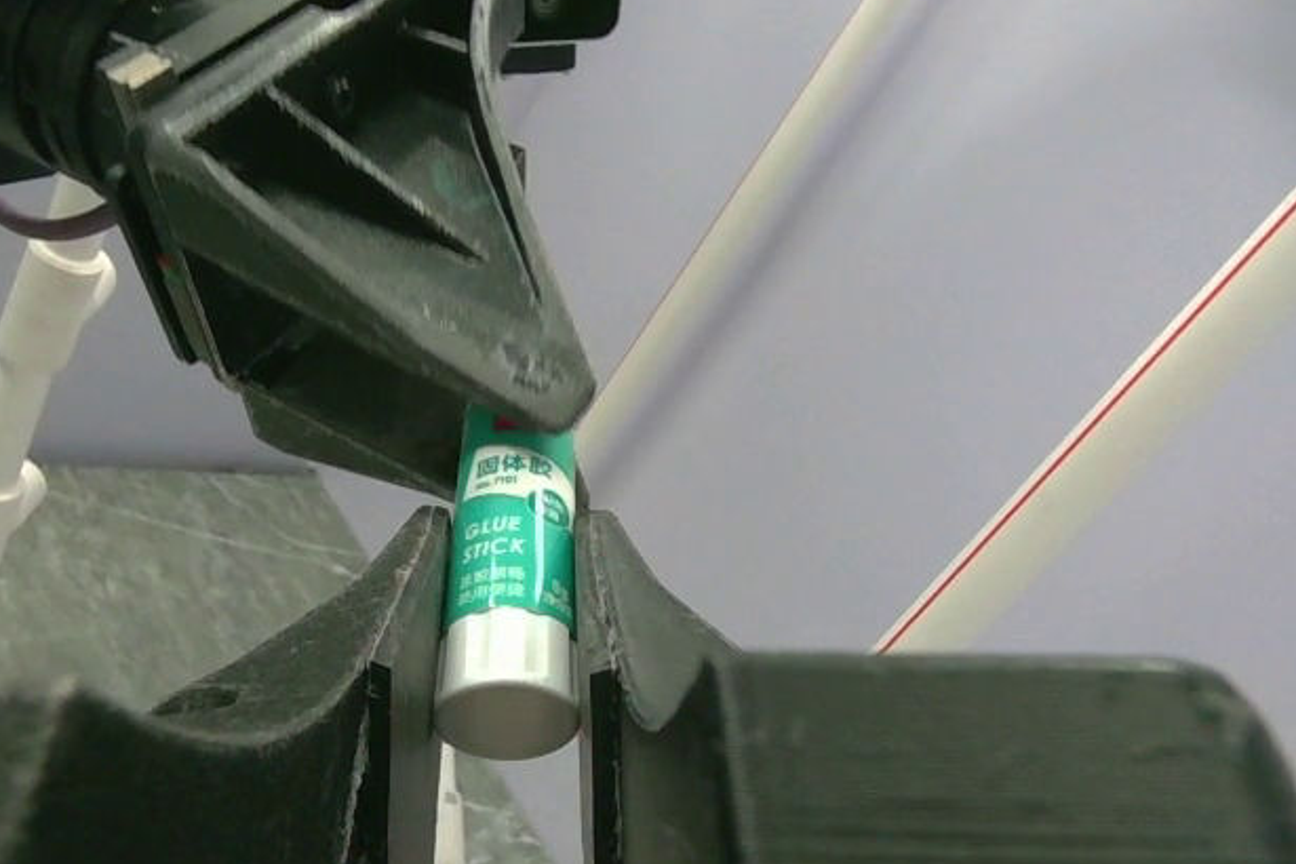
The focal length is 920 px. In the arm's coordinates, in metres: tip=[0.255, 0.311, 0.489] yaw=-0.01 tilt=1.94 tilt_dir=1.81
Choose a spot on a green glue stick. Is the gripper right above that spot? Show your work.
Green glue stick: pixel (511, 580)
Spot straight below the gripper: (520, 531)
Offset right in the image ≈ -0.005 m
Offset up in the image ≈ -0.026 m
Image right, in the arm's axes = (cos(yaw), sin(yaw)) = (cos(-0.01), sin(-0.01)) = (1.000, -0.010)
Image up, in the arm's axes = (-sin(yaw), cos(yaw)) = (0.010, 1.000)
Move = offset right × image right + offset up × image up = -0.005 × (1.000, -0.010) + (-0.026) × (0.010, 1.000) = (-0.005, -0.026) m
New position = tip + move = (0.255, 0.311) + (-0.005, -0.026) = (0.250, 0.285) m
Distance to move = √((-0.005)² + (-0.026)²) = 0.026 m
Lined up (within 0.02 m)? 0.026 ≥ 0.02, so no
